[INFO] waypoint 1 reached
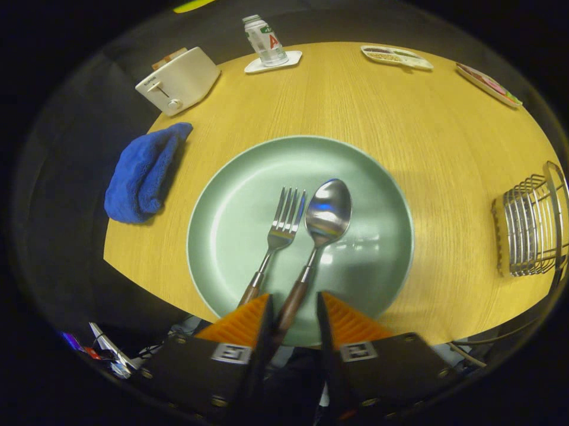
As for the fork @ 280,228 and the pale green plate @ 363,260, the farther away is the fork.
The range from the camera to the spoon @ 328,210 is 16.8 centimeters.
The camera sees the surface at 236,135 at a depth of 29.0 centimeters.
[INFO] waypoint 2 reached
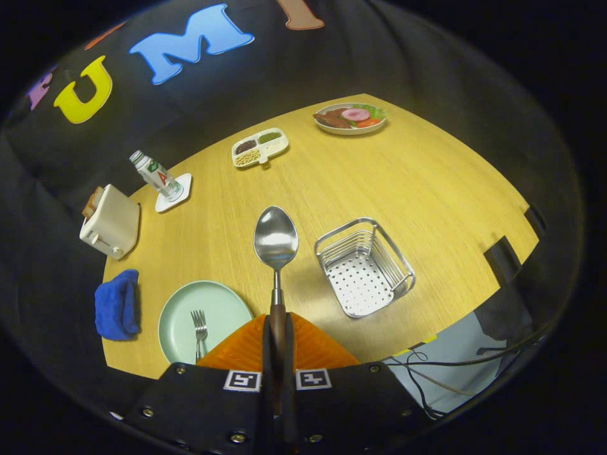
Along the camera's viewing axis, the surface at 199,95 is 58.3 centimeters out.
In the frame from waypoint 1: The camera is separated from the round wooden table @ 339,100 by 25.5 centimeters.
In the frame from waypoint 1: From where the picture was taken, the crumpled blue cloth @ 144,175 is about 24.6 centimeters away.
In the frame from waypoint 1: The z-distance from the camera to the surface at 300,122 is 25.8 centimeters.
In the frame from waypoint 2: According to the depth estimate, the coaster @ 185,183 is 62.4 centimeters from the camera.
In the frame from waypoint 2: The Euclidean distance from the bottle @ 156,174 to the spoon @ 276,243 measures 57.2 centimeters.
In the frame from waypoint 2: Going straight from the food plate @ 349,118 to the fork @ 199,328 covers 74.7 centimeters.
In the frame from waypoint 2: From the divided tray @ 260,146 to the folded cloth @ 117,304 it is 65.8 centimeters.
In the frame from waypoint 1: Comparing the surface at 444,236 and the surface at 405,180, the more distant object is the surface at 405,180.
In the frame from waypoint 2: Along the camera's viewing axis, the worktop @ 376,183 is 39.8 centimeters out.
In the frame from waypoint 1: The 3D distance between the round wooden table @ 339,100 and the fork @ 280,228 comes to 25.1 centimeters.
